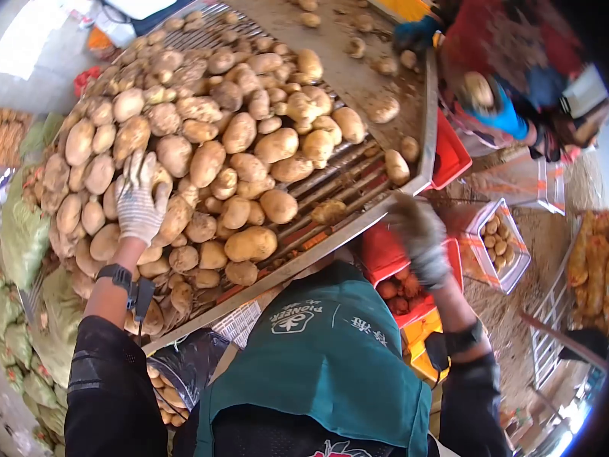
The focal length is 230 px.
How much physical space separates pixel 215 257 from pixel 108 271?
0.755 feet

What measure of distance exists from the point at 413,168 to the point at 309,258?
0.947 feet

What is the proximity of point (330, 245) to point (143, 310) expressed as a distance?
0.350m

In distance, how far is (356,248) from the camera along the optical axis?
1039mm

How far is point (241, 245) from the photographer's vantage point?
0.425 m

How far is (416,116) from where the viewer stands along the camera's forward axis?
48.1cm

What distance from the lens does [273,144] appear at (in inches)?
16.04

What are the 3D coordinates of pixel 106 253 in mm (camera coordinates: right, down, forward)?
(-375, 45, 325)

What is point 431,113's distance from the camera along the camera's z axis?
0.423 meters

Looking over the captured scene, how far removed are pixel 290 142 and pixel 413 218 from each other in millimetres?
251

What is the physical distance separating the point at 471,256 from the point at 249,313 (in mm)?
1072

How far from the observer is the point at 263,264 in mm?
498

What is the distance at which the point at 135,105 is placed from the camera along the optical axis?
30.1 centimetres

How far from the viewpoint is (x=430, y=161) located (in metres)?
0.427

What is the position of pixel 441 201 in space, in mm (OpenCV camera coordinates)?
(786, -156, 1165)

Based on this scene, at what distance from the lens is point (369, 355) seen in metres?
0.235

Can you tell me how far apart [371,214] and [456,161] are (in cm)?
50.5

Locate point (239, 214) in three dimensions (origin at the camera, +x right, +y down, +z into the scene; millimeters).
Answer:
(-118, -26, 412)
